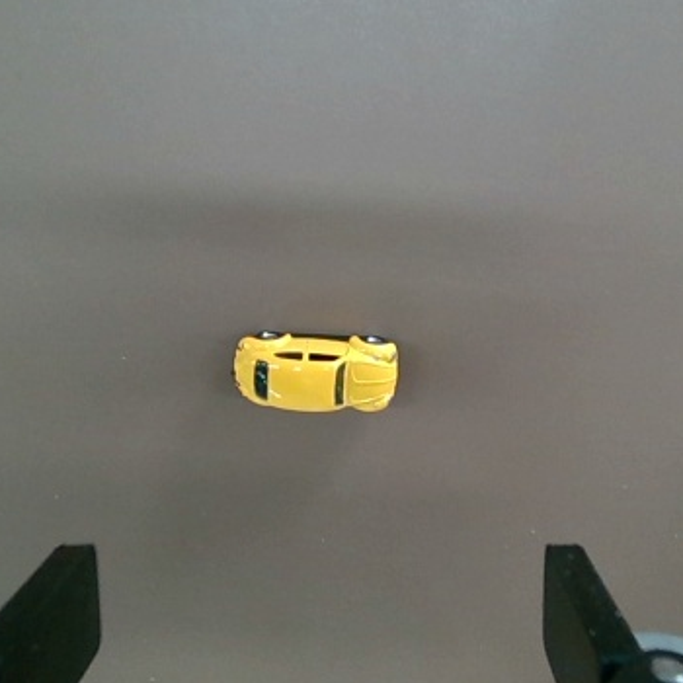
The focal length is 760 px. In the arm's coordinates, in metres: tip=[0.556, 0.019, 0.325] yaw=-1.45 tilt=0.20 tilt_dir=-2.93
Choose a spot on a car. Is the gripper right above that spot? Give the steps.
Car: pixel (317, 371)
Spot straight below the gripper: (343, 222)
Offset right in the picture ≈ -0.018 m
Offset up in the picture ≈ -0.083 m
Picture right, in the arm's axes = (cos(yaw), sin(yaw)) = (cos(-1.45), sin(-1.45)) = (0.121, -0.993)
Picture up, in the arm's axes = (-sin(yaw), cos(yaw)) = (0.993, 0.121)
Move = offset right · picture right + offset up · picture up = -0.018 · (0.121, -0.993) + (-0.083) · (0.993, 0.121) = (-0.085, 0.008) m
New position = tip + move = (0.556, 0.019) + (-0.085, 0.008) = (0.471, 0.027) m
Distance to move = √((-0.085)² + 0.008²) = 0.085 m
Lined up (within 0.02 m)? 0.085 ≥ 0.02, so no
